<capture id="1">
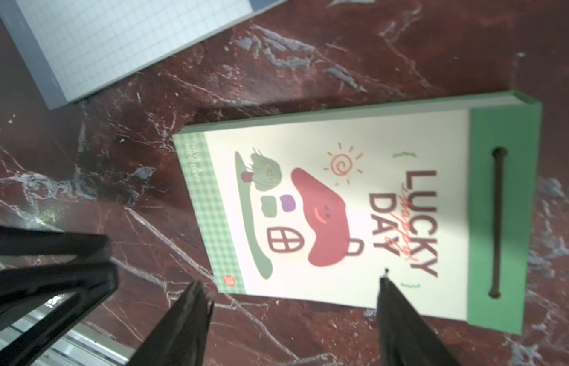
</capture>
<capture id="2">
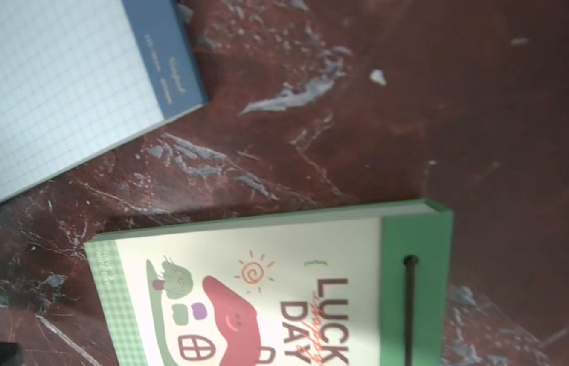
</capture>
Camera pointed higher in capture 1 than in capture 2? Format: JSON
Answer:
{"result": "no"}
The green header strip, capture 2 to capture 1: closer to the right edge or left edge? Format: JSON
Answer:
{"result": "right edge"}
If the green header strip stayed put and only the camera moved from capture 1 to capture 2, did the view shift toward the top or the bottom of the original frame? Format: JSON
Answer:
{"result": "the top"}
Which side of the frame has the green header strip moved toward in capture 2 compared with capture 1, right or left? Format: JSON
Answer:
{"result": "left"}
